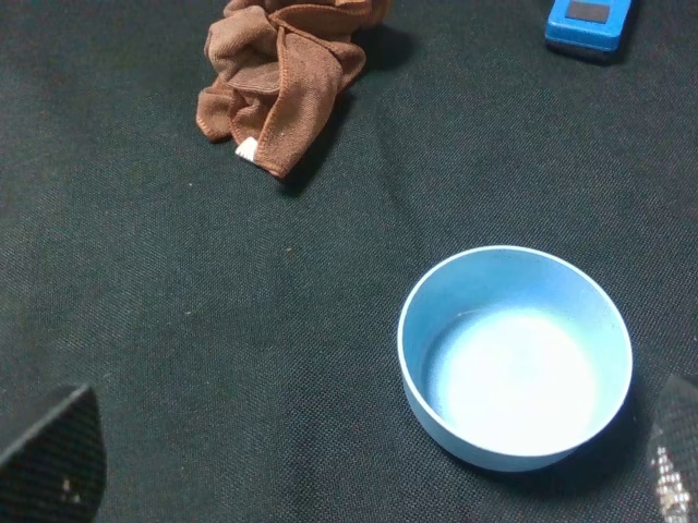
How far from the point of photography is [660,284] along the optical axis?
1.328 feet

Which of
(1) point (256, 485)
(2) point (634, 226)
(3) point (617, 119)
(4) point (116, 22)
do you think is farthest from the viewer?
(4) point (116, 22)

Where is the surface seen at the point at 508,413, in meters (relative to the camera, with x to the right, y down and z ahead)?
(0.086, 0.083, 0.359)

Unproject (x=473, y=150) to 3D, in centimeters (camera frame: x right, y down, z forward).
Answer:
(8.7, -7.6, 46.6)

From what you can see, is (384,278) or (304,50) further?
(304,50)

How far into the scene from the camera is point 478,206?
0.440 meters

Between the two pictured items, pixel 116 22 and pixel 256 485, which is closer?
pixel 256 485

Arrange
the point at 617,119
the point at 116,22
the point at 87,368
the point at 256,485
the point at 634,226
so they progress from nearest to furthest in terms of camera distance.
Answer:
1. the point at 256,485
2. the point at 87,368
3. the point at 634,226
4. the point at 617,119
5. the point at 116,22

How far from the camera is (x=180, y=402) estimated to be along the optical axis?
1.230 feet

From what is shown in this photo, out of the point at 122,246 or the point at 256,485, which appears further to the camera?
the point at 122,246

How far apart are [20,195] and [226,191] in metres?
0.142

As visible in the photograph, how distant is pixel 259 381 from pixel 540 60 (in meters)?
0.326

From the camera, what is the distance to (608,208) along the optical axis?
0.435m

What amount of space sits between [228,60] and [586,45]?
0.268 meters

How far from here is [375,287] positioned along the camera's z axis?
410 mm

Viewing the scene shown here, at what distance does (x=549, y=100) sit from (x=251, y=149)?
22.0 centimetres

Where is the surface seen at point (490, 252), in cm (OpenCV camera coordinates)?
(7.6, -0.4, 35.9)

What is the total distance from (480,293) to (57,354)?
0.250 m

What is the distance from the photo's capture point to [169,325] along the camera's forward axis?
40.1 centimetres

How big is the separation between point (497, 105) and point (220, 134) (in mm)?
203

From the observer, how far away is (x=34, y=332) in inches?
15.86

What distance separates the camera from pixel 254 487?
0.347m

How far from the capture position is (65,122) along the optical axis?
49.6 centimetres
